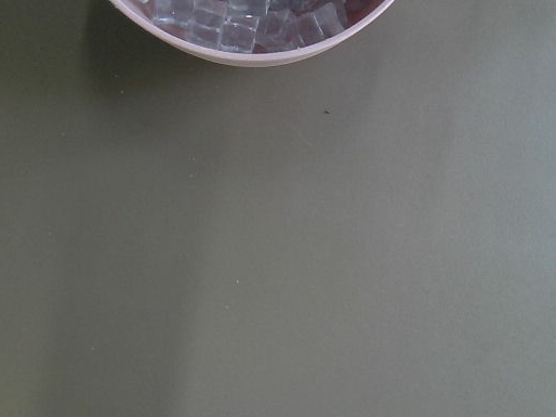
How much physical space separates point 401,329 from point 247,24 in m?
0.23

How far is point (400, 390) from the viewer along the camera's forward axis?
1.134 feet

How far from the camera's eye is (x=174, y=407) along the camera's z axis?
34.1 cm

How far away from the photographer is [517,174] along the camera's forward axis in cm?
35.1

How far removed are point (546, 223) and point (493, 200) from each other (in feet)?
0.14

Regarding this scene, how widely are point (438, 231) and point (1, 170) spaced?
0.30 meters

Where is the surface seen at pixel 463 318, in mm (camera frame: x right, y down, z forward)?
(129, 77, 348)

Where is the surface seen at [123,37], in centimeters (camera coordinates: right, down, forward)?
(-10.6, -11.7, 34.4)

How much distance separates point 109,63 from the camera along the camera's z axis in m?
0.34

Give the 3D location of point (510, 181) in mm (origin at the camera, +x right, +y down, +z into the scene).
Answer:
(163, -19, 350)

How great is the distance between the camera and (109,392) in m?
0.34

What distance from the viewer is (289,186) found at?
1.135 ft

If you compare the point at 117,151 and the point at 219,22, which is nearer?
the point at 219,22

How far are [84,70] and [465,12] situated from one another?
0.880 feet

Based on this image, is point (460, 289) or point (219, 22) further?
point (460, 289)

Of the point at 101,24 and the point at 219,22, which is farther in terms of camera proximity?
the point at 101,24

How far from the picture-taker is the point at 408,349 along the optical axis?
0.35m

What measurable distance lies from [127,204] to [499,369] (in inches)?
11.11

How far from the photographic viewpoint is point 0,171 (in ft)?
1.11

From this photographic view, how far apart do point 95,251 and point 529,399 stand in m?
0.32

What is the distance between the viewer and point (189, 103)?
345 millimetres
